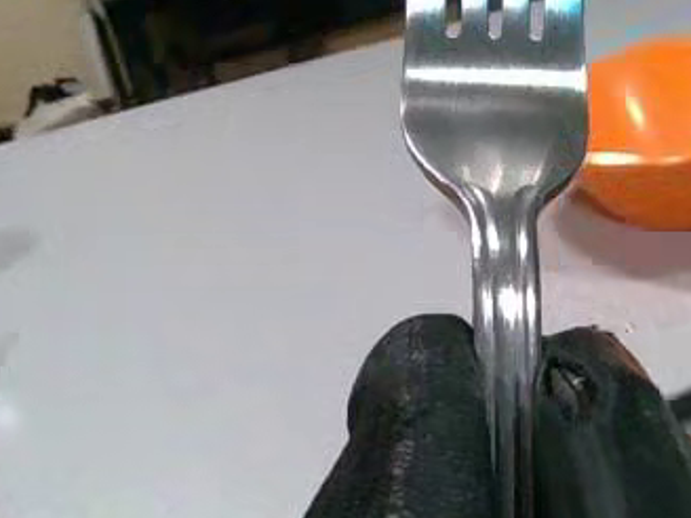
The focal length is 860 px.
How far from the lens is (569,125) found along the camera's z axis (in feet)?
0.36

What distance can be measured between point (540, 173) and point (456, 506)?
56 millimetres

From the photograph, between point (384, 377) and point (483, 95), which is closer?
point (384, 377)

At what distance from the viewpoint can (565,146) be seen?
0.11 meters

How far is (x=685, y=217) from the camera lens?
1.303 feet

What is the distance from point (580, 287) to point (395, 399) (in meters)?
0.33

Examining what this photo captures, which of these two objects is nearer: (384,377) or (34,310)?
(384,377)

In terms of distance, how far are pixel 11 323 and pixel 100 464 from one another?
0.530ft

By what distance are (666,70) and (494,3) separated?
0.41 meters

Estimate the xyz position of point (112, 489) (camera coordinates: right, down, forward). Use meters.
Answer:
(-0.089, 0.089, 0.335)

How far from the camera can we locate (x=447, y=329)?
92 mm

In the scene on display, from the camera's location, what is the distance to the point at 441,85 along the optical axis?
11.8cm

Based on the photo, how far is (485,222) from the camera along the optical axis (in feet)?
0.35

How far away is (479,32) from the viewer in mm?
118

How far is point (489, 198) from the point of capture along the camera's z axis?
107mm

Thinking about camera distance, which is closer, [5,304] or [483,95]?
[483,95]

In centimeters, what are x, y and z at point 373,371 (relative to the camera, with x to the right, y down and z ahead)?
(0.3, 1.2, 8.7)

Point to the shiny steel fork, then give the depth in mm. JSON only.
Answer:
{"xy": [491, 110], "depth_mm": 113}
